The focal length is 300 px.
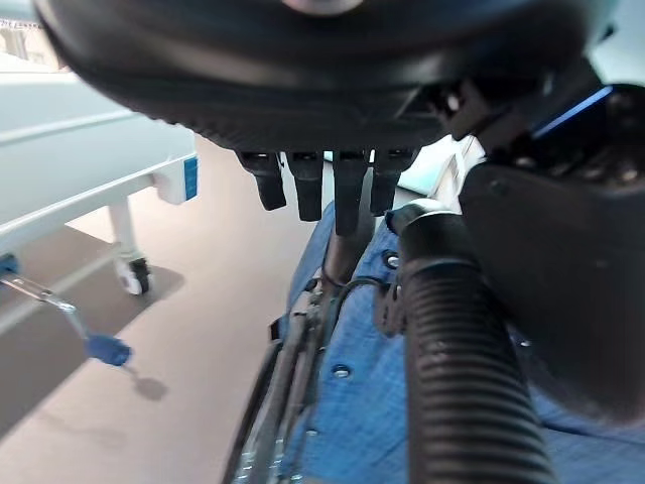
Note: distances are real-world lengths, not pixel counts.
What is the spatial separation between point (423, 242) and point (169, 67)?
0.058 metres

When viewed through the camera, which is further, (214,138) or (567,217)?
(214,138)

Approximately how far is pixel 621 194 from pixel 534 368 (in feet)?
0.111

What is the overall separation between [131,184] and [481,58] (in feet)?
1.884

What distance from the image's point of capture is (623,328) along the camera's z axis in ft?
0.158

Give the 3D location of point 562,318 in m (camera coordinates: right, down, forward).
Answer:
(0.039, 0.011, 0.053)

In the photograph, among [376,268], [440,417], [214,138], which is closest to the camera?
[440,417]

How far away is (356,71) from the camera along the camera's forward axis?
5.1 centimetres

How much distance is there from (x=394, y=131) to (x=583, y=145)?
0.032 meters

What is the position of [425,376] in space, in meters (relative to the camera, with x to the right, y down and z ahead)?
(0.014, 0.020, 0.049)

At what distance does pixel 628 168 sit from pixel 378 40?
0.043 m

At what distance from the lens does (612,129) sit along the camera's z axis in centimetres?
4.7

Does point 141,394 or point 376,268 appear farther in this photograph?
point 141,394

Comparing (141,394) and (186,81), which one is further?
(141,394)

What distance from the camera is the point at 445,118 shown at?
57 millimetres

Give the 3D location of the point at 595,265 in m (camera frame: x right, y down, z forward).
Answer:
(0.041, 0.002, 0.048)

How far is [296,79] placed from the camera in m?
0.053

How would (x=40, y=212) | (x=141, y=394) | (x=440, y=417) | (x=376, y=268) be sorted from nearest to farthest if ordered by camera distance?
(x=440, y=417)
(x=376, y=268)
(x=40, y=212)
(x=141, y=394)

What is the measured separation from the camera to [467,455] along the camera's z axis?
0.040m

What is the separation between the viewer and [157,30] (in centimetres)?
4.6

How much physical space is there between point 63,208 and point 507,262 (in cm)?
53.9

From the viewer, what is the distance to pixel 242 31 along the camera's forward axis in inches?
1.84

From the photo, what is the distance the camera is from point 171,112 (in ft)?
0.197
